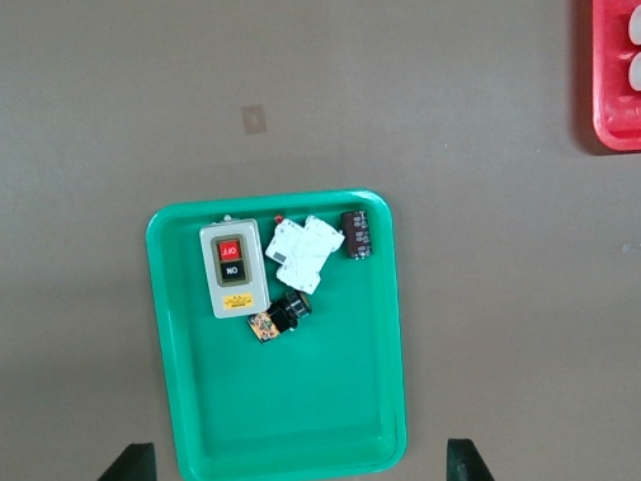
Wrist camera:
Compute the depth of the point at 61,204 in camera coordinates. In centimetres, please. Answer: 54 cm
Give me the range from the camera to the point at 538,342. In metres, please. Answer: 0.59 m
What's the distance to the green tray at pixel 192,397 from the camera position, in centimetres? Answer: 56 cm
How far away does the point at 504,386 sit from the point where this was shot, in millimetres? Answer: 594 mm
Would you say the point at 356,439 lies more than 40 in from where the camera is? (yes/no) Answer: No
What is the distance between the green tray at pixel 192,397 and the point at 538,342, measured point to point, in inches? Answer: 17 in
